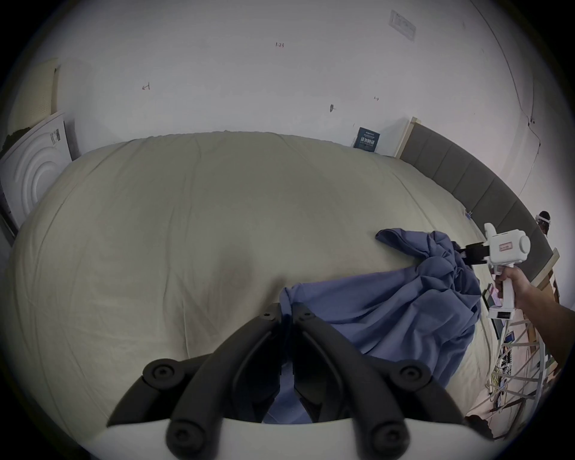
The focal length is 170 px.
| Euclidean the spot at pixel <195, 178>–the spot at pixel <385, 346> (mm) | 449 |
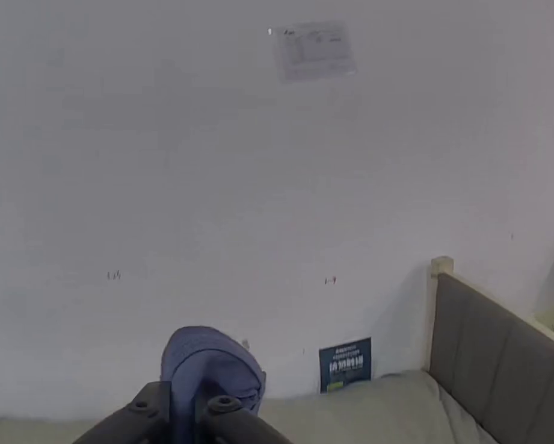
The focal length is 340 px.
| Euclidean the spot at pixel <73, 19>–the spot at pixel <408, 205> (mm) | 1119 |
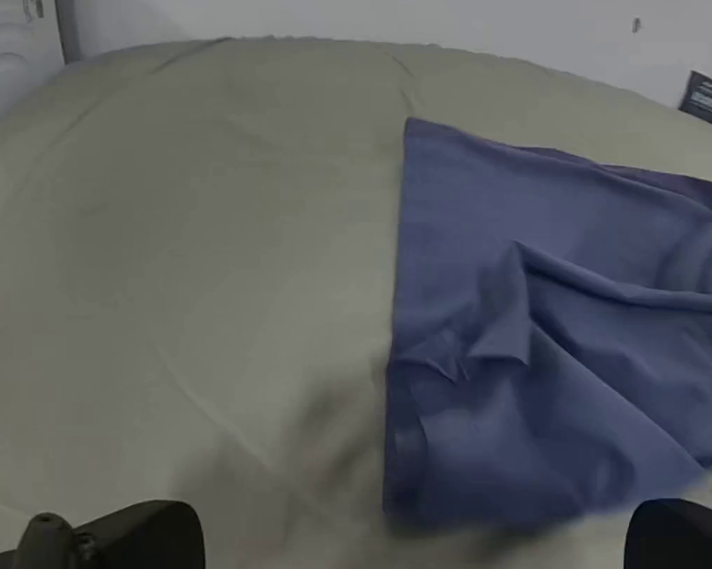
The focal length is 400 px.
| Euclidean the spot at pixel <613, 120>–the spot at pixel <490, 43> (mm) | 493 |
